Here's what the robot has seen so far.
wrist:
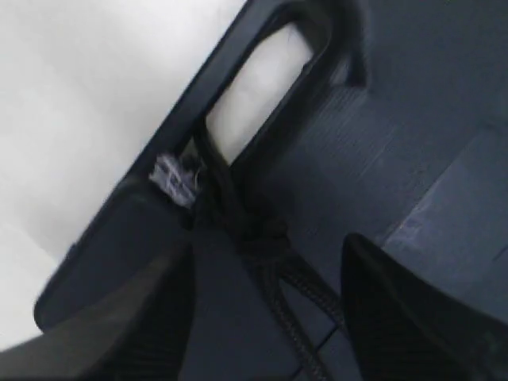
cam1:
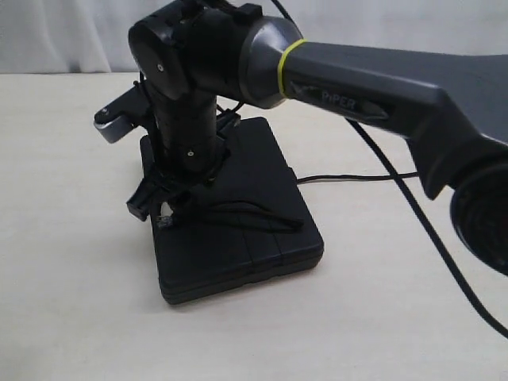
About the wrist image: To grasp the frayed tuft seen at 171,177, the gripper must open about 0.5 in.
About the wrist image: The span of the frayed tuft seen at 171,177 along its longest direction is 0.9 in.
